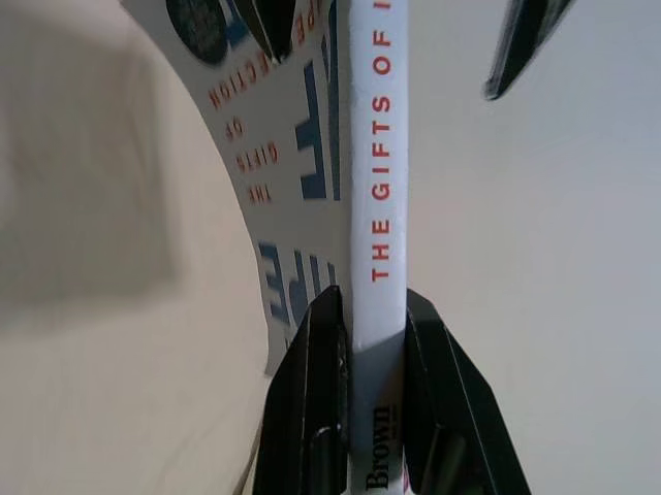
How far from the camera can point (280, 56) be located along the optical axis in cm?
9.8

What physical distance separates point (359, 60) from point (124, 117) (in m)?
0.341

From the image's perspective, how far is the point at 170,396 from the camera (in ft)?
1.220

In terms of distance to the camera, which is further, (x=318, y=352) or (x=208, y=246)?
(x=208, y=246)

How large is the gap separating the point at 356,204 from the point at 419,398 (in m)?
0.034

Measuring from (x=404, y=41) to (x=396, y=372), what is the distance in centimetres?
5.8

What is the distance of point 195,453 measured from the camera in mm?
393

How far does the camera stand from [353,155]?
0.239 ft

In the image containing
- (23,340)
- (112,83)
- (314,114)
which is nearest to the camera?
(314,114)

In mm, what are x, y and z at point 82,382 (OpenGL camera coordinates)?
(-183, -104, -309)

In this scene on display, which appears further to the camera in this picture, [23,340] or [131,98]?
[131,98]

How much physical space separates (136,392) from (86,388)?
4.3cm

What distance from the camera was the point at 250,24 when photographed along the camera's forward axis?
0.304 feet

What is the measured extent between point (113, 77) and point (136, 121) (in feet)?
0.122

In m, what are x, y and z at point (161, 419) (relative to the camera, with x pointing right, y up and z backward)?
(-0.146, -0.153, -0.363)

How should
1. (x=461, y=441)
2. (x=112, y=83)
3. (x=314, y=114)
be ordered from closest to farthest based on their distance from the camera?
1. (x=461, y=441)
2. (x=314, y=114)
3. (x=112, y=83)

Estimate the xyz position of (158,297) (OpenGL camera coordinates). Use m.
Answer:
(-0.150, -0.049, -0.368)

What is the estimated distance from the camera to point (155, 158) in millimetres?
375

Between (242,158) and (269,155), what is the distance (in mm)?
29

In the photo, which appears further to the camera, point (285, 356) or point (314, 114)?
point (314, 114)

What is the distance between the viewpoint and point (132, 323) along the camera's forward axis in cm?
34.6

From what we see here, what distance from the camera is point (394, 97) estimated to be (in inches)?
2.84

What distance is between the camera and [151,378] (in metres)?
0.357
